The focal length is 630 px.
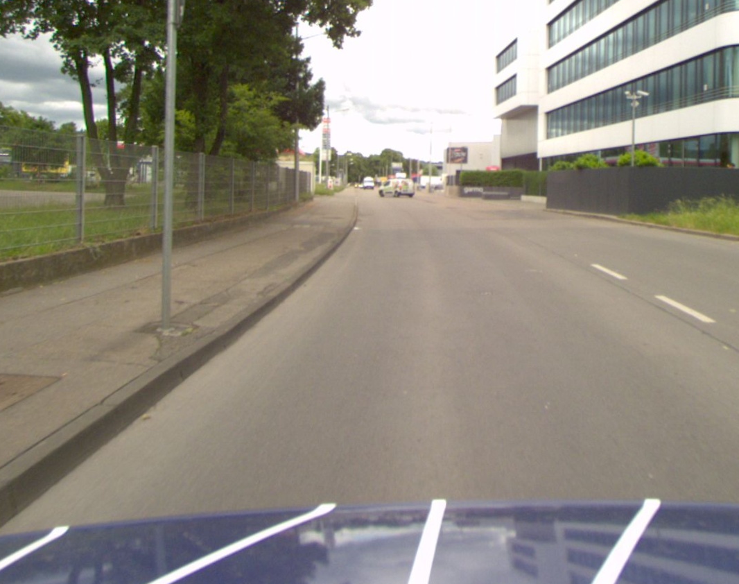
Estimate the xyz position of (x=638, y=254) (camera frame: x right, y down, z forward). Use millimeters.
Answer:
(5819, -800, 12974)

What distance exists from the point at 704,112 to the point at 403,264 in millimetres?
19768

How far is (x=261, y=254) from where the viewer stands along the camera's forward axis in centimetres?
1314

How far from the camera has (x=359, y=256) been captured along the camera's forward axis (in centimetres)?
1408

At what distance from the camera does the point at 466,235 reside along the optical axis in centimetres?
1842

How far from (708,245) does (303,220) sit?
43.0 feet

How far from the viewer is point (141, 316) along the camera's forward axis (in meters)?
7.51

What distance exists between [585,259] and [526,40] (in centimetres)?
4749

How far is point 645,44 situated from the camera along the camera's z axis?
99.4 feet

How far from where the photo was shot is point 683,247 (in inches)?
550

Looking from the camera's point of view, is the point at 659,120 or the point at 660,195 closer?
the point at 660,195

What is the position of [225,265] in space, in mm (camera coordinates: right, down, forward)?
(-2408, -520, 11420)

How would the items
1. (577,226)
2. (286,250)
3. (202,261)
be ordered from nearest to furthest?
1. (202,261)
2. (286,250)
3. (577,226)

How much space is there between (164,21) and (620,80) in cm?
3369

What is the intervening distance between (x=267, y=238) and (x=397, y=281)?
273 inches

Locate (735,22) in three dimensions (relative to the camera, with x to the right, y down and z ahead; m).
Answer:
(14.86, -10.71, 22.53)

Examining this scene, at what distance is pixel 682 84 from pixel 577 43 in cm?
1523

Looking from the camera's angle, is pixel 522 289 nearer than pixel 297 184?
Yes

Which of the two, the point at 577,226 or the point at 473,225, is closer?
the point at 577,226

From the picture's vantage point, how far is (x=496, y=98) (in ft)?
215

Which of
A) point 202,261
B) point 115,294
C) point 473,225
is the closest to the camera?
point 115,294

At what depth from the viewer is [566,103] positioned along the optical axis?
42.6m

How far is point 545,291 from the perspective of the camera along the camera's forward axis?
29.9 ft
